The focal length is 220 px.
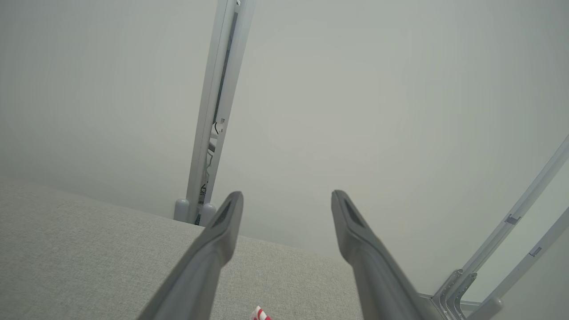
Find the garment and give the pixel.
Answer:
(260,314)

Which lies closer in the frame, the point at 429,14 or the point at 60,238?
the point at 60,238

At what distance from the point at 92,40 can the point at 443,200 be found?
39.84 inches

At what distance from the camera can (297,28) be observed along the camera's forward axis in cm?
48.9

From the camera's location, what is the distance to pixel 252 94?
542 mm

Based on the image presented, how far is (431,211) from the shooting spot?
0.681 m

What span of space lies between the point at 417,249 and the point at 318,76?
2.115 ft

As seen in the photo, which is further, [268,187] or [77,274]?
[268,187]

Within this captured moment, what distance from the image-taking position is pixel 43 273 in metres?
0.216

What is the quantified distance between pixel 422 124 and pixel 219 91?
1.751 ft

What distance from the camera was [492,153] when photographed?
611mm

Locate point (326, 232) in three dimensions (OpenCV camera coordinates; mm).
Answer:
(133, 177, 703)

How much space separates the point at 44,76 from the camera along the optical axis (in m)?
0.490

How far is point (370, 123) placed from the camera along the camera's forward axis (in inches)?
22.58

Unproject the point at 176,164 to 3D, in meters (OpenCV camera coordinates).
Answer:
(-0.293, -0.035, 0.595)

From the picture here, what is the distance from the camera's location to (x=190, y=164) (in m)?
0.598

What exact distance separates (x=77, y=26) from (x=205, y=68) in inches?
11.28

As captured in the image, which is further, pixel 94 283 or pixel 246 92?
pixel 246 92
